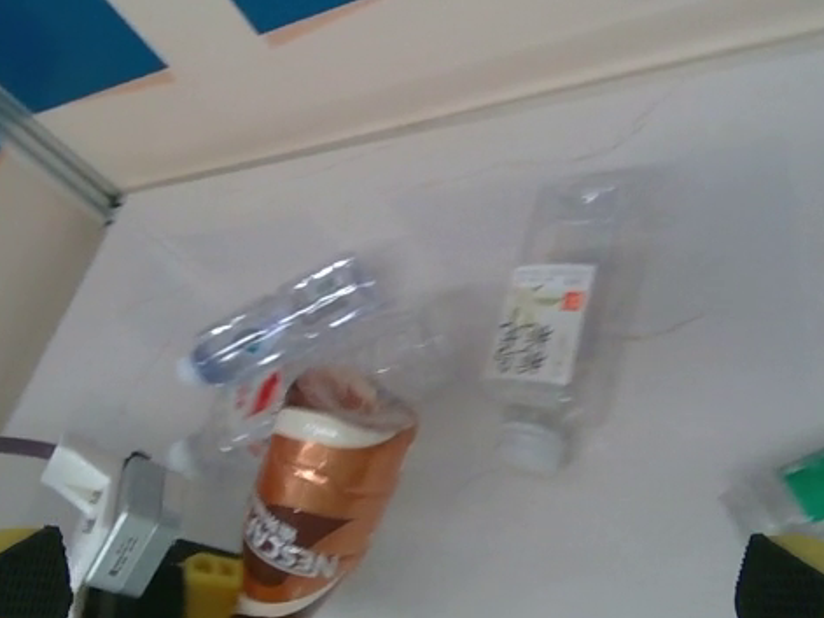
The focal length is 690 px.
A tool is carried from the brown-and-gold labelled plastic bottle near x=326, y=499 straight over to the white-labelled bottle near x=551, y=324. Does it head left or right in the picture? right
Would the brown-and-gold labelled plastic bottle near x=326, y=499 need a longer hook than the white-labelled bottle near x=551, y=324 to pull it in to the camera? no
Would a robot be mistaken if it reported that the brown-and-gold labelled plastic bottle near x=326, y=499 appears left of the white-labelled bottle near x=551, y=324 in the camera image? no
